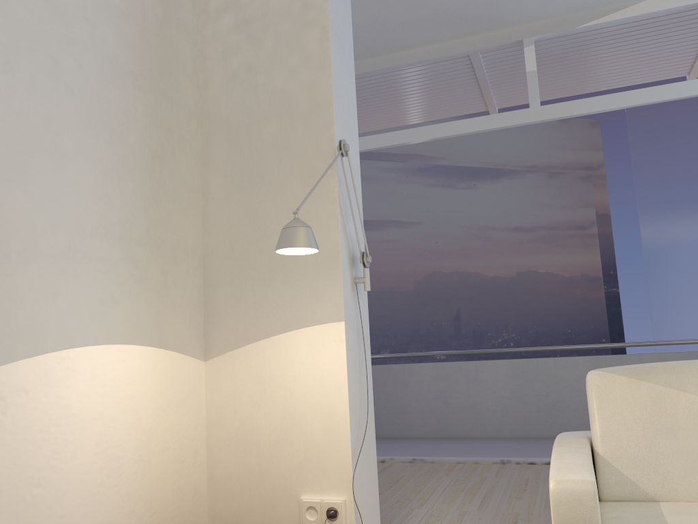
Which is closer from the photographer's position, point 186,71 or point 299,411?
point 299,411

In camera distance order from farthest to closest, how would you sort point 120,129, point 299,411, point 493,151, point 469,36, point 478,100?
1. point 493,151
2. point 478,100
3. point 469,36
4. point 299,411
5. point 120,129

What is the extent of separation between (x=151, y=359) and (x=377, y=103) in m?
4.53

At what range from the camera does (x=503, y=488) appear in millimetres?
4004

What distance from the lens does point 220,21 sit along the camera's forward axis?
304 centimetres

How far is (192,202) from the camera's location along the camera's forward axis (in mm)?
2878

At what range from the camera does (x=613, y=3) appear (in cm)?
484

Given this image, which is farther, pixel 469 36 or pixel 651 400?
pixel 469 36

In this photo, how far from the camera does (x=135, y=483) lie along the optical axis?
91.5 inches

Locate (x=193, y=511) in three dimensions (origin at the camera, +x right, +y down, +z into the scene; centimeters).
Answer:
(-68, 109, 265)

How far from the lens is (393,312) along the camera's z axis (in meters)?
9.70

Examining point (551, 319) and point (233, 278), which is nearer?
point (233, 278)

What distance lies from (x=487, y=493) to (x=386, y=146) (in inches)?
119

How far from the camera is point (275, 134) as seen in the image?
2856 millimetres

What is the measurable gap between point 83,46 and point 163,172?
0.61 m

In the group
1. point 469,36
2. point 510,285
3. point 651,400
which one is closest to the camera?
point 651,400

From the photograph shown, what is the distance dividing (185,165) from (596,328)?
9896 mm

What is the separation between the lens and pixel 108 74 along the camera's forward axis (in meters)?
2.41

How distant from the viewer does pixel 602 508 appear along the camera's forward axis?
2.11m

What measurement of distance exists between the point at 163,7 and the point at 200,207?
3.06 feet

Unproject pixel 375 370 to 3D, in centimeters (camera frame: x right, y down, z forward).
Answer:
(28, 115, 638)

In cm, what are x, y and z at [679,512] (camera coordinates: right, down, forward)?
(107, 82, 197)

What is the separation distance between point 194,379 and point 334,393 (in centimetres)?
66
